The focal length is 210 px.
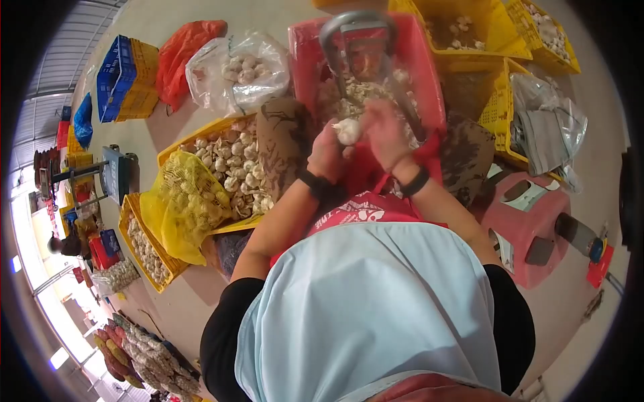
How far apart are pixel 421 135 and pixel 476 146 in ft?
0.88

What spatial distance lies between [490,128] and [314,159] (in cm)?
70.3

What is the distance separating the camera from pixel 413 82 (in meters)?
0.57

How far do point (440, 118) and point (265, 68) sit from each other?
50.7cm

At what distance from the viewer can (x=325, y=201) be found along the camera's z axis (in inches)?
15.43

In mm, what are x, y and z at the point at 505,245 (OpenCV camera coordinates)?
(576, 147, 447)

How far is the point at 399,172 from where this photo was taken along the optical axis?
33.4cm

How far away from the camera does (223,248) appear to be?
0.66m

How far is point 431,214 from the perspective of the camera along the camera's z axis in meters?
0.33

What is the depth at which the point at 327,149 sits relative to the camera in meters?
0.35

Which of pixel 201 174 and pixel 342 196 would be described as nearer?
pixel 342 196

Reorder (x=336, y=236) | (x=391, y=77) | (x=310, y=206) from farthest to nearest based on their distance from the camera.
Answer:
(x=391, y=77)
(x=310, y=206)
(x=336, y=236)

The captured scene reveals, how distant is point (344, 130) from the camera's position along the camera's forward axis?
0.35m

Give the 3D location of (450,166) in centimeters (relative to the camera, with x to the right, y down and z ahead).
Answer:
(29.4, -7.6, 40.8)

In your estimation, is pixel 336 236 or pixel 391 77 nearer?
pixel 336 236

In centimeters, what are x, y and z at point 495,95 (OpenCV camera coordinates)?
(64.1, -38.9, 48.7)

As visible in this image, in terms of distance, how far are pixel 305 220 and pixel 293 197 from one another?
5.0 cm

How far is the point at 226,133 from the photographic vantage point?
2.067ft

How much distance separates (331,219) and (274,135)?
18.6 cm

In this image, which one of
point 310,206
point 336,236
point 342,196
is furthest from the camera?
point 342,196

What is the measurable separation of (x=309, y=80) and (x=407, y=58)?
0.36m

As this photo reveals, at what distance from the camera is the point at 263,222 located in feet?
1.13
